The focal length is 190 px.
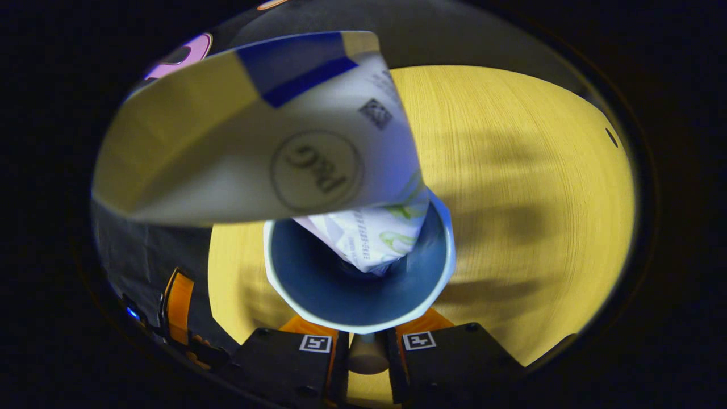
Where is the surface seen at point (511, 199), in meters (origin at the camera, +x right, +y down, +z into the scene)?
(0.143, -0.011, 0.134)

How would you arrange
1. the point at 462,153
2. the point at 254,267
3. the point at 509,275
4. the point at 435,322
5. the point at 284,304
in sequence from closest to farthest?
1. the point at 435,322
2. the point at 509,275
3. the point at 462,153
4. the point at 284,304
5. the point at 254,267

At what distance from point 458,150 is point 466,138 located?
0.89 inches

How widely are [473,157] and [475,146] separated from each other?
0.018 m

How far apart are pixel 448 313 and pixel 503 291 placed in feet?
0.188

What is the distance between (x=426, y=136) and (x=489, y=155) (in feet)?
0.251

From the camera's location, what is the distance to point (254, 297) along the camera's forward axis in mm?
216

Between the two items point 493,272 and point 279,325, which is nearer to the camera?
point 493,272

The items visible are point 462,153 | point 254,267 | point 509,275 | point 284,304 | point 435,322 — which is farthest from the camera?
point 254,267

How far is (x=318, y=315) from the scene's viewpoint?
0.208 ft

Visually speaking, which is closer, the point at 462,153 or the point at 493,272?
the point at 493,272

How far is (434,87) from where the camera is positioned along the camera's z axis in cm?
20.6

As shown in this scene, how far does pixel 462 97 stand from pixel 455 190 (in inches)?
6.66

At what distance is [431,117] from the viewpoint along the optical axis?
0.630 feet

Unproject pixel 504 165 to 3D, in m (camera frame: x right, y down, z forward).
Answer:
(0.147, -0.053, 0.145)

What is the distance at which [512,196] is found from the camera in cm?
13.4

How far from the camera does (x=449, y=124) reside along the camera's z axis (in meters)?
0.180

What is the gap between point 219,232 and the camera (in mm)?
303

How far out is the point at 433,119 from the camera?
191 millimetres

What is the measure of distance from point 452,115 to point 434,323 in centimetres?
24.3

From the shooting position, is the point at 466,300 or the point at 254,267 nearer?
the point at 466,300

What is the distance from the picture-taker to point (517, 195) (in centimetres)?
13.1

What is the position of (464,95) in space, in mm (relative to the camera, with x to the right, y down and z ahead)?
(145, -187, 182)
